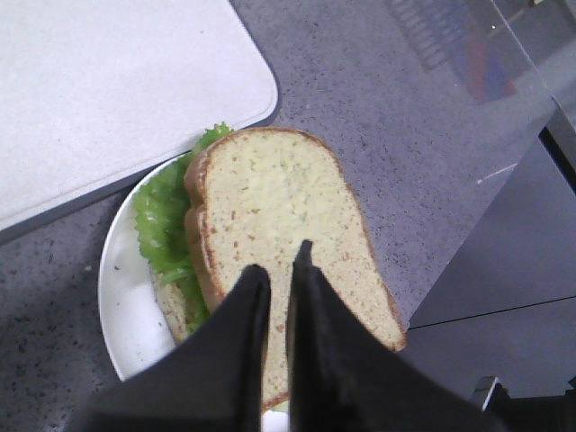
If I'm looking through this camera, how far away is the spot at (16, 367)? ~201 mm
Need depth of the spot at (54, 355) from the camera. ~211 mm
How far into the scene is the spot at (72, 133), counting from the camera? ~249 mm
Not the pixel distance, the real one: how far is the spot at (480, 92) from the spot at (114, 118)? ~540 mm
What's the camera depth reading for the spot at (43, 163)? ~234 mm
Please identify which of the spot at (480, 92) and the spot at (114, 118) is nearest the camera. the spot at (114, 118)
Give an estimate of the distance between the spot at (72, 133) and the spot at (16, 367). ~122 mm
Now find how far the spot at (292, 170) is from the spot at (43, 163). ~133 mm
